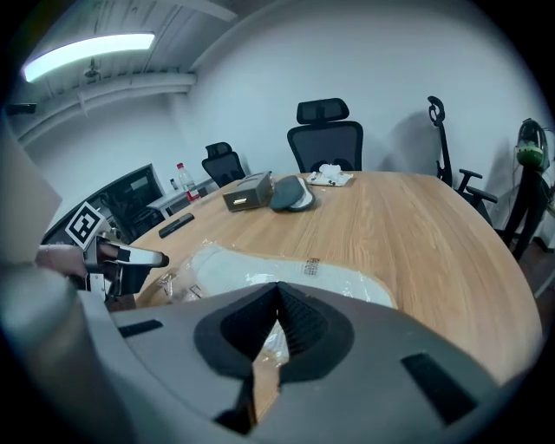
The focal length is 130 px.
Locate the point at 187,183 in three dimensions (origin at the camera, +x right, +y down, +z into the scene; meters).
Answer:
(-0.443, -0.187, 0.571)

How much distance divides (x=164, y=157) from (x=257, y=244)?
276.2cm

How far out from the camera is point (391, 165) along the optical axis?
3.126 ft

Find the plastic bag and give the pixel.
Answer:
(247, 279)

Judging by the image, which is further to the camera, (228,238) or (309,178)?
(309,178)

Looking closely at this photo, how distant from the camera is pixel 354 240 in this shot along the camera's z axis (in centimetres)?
20.8

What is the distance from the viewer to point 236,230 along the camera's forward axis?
0.327 m

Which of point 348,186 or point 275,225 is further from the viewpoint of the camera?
point 348,186

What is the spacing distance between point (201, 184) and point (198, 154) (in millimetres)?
831

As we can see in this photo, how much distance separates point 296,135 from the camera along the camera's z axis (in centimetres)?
81.3

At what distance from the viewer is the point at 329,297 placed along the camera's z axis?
7.7 centimetres

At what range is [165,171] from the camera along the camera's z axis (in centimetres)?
186.1

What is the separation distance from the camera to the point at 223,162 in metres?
1.457

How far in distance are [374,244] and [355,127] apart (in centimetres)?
95.6

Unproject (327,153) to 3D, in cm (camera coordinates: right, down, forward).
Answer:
(35.3, -46.5, 82.1)

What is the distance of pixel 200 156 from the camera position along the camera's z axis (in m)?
1.975

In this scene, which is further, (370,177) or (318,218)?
(370,177)

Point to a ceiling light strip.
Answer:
[86,43]

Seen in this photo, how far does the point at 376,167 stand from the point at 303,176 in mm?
1004
